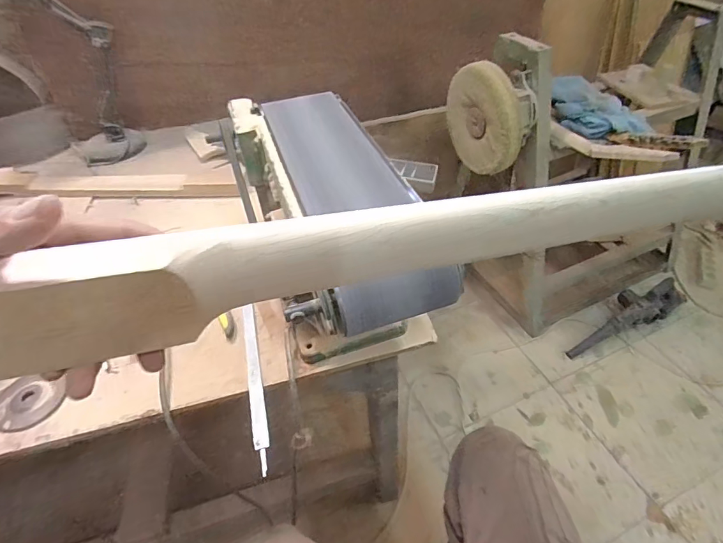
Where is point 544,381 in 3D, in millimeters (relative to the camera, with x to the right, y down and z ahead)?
(565, 338, 1314)

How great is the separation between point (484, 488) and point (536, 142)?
868 millimetres

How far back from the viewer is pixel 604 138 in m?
1.13

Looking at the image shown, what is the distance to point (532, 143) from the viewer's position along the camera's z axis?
1.12 metres

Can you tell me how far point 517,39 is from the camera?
107.6 cm

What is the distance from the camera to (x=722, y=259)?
1.57 meters

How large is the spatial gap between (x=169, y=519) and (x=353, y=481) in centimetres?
42.5

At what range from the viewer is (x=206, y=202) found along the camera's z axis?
0.91m

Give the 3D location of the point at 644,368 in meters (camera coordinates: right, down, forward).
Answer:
(0.877, 0.302, 1.308)

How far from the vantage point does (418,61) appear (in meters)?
1.29

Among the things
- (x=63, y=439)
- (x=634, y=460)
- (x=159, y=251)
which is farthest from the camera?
(x=634, y=460)

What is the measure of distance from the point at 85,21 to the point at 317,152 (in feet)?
2.57

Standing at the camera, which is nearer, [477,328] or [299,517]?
[299,517]

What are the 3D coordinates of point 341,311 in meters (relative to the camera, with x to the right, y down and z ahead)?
(-0.016, 0.032, 0.341)

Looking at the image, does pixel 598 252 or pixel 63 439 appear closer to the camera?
pixel 63 439

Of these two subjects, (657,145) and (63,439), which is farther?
(657,145)

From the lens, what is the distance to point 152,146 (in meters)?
1.10

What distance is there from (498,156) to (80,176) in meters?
0.95

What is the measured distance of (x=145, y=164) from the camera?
1021 millimetres

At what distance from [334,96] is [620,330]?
4.085 ft

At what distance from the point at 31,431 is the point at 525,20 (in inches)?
57.35

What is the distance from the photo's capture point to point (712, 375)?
1286 millimetres

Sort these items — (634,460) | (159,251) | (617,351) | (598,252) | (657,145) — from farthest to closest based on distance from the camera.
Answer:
(598,252) > (617,351) > (634,460) > (657,145) > (159,251)
